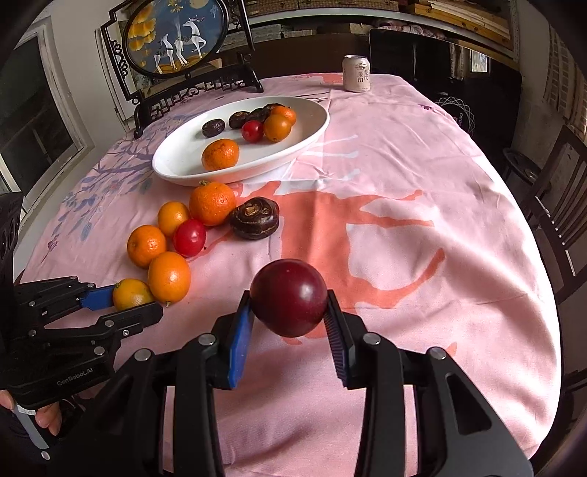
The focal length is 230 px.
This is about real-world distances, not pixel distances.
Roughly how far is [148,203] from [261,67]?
1.18m

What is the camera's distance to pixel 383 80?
480 mm

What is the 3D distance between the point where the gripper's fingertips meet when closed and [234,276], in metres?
0.06

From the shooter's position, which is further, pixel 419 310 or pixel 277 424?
pixel 419 310

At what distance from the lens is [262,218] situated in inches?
7.00

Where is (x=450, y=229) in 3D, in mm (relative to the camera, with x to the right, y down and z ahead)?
(137, -9, 158)

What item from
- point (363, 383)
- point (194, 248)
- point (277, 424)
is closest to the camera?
point (363, 383)

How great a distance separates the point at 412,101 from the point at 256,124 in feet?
1.06

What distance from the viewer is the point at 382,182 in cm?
21.1

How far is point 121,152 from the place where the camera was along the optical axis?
45.0 cm

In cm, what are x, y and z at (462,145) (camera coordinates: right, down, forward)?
(24.2, -13.2, 22.9)

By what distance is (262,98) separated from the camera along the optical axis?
351mm

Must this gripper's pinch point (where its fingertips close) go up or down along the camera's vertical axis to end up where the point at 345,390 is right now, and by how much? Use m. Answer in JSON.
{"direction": "down", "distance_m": 0.047}

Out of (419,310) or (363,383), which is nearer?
(363,383)

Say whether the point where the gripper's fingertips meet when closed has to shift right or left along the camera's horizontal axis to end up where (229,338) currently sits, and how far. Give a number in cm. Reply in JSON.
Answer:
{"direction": "left", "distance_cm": 2.5}

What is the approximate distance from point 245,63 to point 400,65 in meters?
2.95

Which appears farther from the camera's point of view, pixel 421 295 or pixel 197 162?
pixel 197 162

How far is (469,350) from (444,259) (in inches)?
2.79

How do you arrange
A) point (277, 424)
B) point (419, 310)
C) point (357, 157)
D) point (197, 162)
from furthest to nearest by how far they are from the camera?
1. point (197, 162)
2. point (357, 157)
3. point (419, 310)
4. point (277, 424)

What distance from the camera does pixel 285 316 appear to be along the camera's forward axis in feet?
0.32

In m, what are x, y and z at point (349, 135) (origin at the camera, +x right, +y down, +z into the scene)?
(0.081, -0.142, 0.277)

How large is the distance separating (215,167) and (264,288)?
0.594 feet

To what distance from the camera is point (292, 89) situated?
0.47 metres

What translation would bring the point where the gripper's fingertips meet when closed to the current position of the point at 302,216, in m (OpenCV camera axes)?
(0.010, -0.057, 0.065)

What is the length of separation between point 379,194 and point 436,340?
5.53 inches

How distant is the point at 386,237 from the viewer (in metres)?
0.17

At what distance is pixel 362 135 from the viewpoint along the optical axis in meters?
0.27
